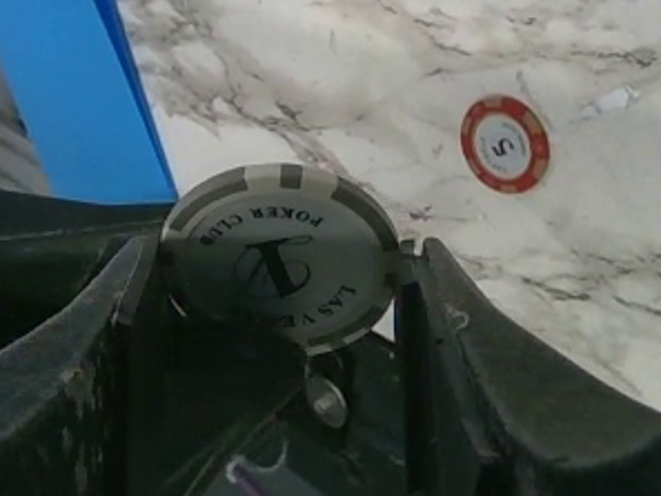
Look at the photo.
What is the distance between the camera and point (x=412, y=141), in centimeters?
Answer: About 37.8 cm
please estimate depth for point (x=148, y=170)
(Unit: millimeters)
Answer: About 535 mm
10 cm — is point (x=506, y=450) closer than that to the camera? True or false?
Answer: True
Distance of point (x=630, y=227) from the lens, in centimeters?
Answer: About 32.0 cm
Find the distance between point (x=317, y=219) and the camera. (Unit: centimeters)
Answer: About 13.8 cm
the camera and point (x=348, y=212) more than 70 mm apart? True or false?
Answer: True
